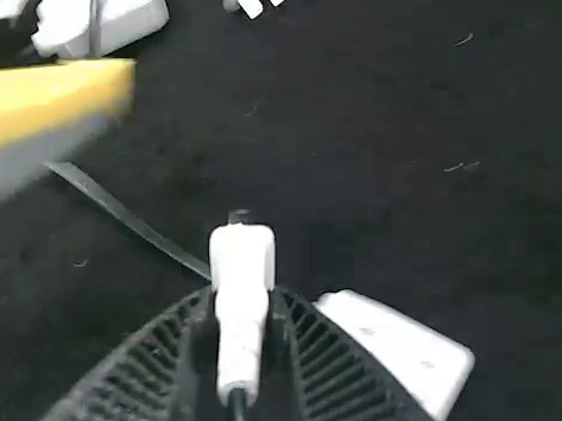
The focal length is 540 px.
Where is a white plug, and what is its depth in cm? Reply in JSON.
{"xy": [240, 309], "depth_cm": 12.3}
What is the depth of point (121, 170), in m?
0.221
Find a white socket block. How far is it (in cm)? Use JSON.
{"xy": [396, 350], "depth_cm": 16.9}
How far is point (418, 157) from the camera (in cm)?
21.5
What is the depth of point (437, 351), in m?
0.168
